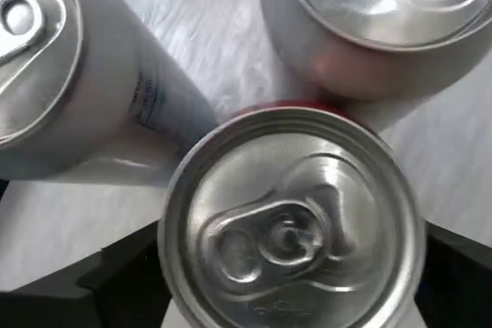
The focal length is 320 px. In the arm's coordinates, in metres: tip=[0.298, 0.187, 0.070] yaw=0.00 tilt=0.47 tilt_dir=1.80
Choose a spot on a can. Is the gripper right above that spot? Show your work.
Can: at (291, 237)
Where the gripper would land: (293, 227)
Gap right in the image ~ 0.001 m
Gap up in the image ~ 0.000 m
Image right, in the arm's axes = (cos(yaw), sin(yaw)) = (cos(0.00), sin(0.00)) = (1.000, 0.000)
Image up, in the arm's axes = (-sin(yaw), cos(yaw)) = (0.000, 1.000)
Move = gap right * image right + gap up * image up = 0.001 * (1.000, 0.000) + 0.000 * (0.000, 1.000) = (0.001, 0.000) m
Goal = tip + move = (0.298, 0.187) + (0.001, 0.000) = (0.299, 0.187) m
Distance to move = sqrt(0.001**2 + 0.000**2) = 0.001 m
Lined up (within 0.02 m)? 0.001 < 0.02, so yes
